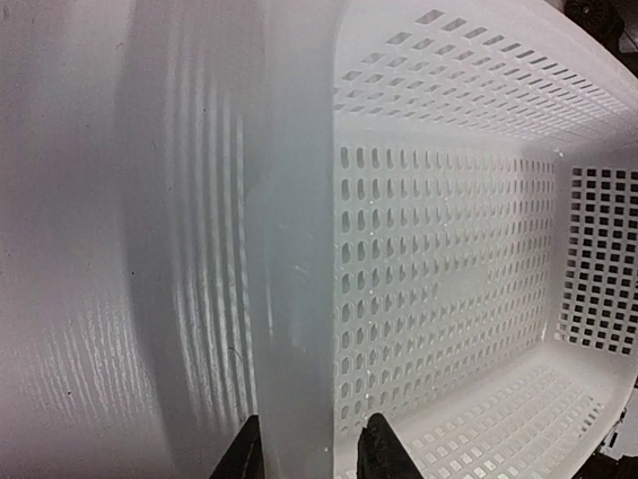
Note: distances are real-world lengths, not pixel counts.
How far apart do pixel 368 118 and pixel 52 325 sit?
16.8cm

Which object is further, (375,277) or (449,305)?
(449,305)

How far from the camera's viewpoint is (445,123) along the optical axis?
196 mm

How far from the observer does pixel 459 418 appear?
246 millimetres

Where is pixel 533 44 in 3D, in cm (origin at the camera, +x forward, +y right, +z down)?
(10.8, 7.5, -6.8)

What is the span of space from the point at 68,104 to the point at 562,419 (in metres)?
0.366

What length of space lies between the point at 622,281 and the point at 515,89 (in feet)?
0.762

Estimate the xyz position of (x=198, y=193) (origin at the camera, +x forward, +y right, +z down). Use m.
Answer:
(0.155, -0.050, -0.019)

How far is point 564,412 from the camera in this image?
0.801 ft

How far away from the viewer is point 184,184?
15.2 centimetres

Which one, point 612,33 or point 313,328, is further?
point 612,33

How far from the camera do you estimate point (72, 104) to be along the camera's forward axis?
0.124m

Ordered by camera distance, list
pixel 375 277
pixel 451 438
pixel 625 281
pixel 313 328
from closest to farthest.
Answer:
1. pixel 313 328
2. pixel 375 277
3. pixel 451 438
4. pixel 625 281

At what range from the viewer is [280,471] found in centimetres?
7.2

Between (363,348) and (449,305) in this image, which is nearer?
(363,348)

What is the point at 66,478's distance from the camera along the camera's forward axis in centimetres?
13.8

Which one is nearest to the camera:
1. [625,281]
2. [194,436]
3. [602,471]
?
[194,436]

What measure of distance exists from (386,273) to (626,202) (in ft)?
0.751

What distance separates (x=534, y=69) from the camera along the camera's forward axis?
0.130m

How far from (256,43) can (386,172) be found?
92 millimetres

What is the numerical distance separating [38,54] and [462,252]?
0.253 metres

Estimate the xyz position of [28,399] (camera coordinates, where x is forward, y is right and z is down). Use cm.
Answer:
(12.7, -12.8, 7.1)

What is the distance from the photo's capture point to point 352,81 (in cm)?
13.3
